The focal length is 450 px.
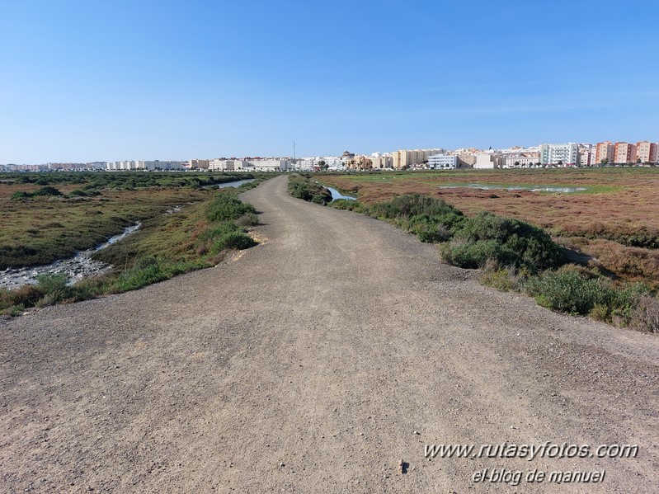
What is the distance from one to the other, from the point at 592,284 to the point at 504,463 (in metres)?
6.08

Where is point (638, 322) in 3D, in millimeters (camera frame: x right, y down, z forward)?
(5044, 1238, 7406)

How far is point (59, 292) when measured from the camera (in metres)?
10.3

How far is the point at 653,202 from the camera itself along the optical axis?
44.4 meters

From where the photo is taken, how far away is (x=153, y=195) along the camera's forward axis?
62.5 meters

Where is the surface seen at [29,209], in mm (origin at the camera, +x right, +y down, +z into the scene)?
(-28427, -3514, 43000)

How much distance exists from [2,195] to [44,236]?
45.7m

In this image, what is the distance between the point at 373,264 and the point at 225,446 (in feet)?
28.9

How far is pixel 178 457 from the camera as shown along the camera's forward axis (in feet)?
13.8

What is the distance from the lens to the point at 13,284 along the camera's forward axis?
18.0 metres

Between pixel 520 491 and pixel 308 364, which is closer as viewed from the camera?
pixel 520 491

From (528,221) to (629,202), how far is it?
23.3 m

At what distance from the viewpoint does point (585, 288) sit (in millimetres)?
8586

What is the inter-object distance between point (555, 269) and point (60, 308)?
1396cm

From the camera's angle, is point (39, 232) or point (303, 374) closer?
point (303, 374)

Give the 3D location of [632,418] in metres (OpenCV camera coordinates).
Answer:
(3.10, 1.75, 4.64)

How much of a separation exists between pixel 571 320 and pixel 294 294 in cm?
541

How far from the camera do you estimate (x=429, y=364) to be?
239 inches

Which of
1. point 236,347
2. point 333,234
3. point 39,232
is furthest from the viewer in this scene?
point 39,232

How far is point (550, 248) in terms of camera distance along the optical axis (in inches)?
623

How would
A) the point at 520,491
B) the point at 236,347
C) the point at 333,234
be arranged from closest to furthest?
the point at 520,491, the point at 236,347, the point at 333,234

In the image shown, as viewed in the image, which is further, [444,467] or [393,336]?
[393,336]

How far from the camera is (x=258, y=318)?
8344 millimetres
